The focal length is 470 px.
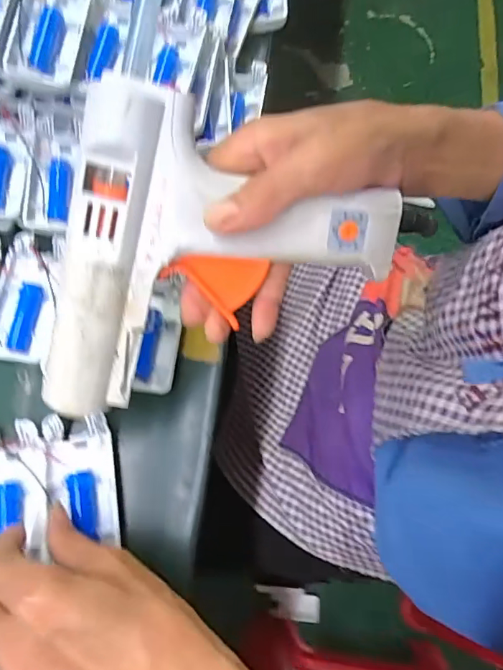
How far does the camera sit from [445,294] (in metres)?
0.32

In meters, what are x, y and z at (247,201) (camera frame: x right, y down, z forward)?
(-0.002, -0.062, 0.213)

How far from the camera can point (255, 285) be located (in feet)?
0.82

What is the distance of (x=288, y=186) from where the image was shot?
0.21 meters

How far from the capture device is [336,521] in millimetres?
426

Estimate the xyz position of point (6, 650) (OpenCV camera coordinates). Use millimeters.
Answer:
(-109, 139, 205)

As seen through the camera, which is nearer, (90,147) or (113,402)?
(90,147)

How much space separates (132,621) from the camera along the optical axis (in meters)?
0.21

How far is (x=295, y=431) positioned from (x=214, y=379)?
0.20m

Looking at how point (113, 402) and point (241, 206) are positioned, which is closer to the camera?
point (241, 206)

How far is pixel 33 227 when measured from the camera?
0.33 meters

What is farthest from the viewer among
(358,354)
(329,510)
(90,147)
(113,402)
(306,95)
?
(306,95)

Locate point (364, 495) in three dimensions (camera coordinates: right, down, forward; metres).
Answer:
(0.095, 0.136, 0.406)

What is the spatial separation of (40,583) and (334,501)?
279mm

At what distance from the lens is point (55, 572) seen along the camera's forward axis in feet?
0.71

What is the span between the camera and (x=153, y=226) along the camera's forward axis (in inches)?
8.79

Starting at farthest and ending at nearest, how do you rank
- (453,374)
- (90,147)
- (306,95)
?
(306,95) → (453,374) → (90,147)

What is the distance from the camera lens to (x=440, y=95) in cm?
145.5

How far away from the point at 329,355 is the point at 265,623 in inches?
25.51

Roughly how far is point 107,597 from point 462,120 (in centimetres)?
31.4

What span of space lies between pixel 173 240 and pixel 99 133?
58 millimetres

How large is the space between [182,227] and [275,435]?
0.34 m

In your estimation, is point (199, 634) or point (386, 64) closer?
point (199, 634)
